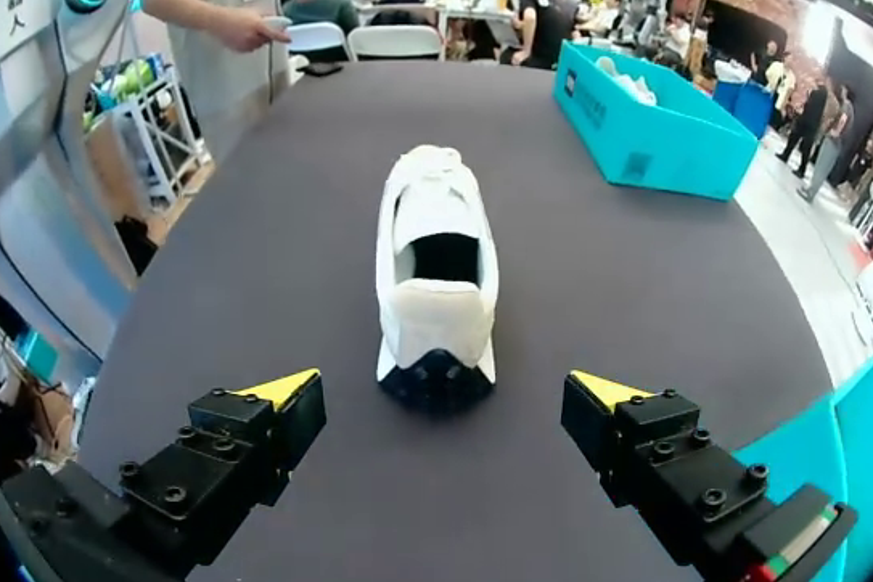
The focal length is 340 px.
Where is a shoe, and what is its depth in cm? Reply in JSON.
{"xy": [428, 179], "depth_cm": 29.4}
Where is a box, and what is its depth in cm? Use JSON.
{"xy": [682, 143], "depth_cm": 40.2}
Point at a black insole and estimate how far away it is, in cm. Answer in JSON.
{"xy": [446, 256], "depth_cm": 28.6}
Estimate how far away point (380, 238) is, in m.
0.252
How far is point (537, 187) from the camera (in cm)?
45.0
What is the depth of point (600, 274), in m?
0.346
